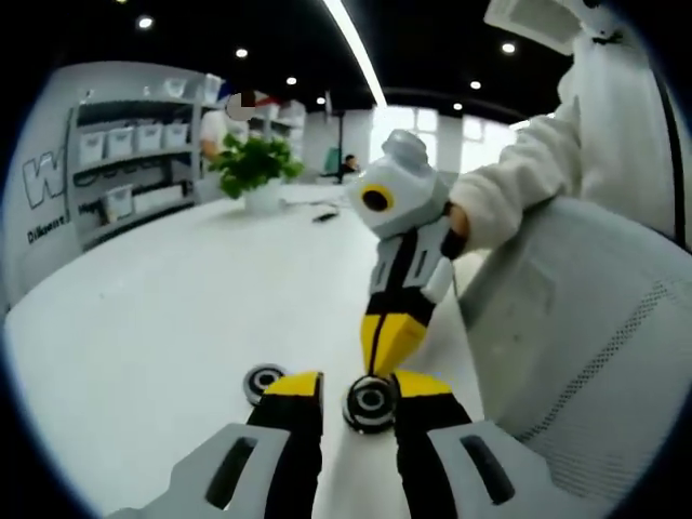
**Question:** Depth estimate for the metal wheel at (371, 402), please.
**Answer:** 14.2 cm

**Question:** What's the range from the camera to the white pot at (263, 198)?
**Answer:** 76.5 cm

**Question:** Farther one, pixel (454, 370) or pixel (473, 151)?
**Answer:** Pixel (473, 151)

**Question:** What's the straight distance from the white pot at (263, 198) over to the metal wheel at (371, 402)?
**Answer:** 78.6 cm

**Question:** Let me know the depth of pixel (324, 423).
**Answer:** 14.2 cm

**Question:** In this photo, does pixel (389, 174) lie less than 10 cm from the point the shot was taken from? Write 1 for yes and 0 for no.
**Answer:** 0

